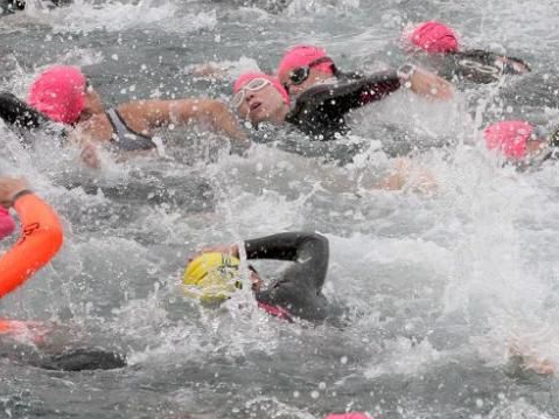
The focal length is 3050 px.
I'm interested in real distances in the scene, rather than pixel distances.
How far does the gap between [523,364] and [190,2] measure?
39.5 feet

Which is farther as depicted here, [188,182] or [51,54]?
[51,54]

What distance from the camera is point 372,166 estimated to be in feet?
63.3

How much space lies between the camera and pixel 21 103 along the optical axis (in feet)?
60.2

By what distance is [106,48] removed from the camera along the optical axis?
2398cm

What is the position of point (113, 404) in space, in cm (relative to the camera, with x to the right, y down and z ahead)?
(-75, 88, 1376)

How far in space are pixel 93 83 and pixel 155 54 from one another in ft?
3.99

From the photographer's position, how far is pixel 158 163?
764 inches

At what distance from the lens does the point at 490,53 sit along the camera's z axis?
21.5m

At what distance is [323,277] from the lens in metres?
15.0

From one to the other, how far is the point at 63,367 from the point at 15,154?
485 cm

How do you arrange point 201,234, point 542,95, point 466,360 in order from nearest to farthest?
point 466,360
point 201,234
point 542,95

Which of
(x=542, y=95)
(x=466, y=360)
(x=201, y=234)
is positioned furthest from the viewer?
(x=542, y=95)

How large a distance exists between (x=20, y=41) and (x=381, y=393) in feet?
36.0

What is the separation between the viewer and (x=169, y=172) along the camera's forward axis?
19.3m

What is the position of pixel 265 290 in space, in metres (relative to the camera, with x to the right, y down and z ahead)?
(-0.07, 0.39, 14.93)

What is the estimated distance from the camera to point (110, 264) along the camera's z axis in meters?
16.7

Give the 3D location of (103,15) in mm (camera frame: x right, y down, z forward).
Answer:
(-1451, -1595, 25105)

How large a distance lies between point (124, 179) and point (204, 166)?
0.62 m

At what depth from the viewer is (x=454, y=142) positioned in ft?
65.4

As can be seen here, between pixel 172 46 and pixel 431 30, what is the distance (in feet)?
9.23

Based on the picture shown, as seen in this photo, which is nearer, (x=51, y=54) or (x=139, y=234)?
(x=139, y=234)
